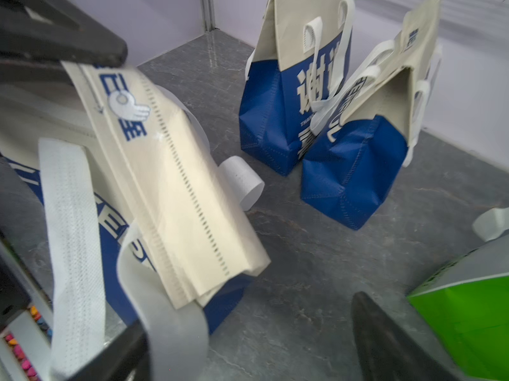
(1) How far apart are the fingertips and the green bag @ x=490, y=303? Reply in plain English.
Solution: The green bag lies roughly 27.7 centimetres from the fingertips.
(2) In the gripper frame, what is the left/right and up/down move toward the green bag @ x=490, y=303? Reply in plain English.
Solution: The alignment correction needed for the green bag @ x=490, y=303 in the gripper's own frame is 23.6 centimetres right and 11.5 centimetres down.
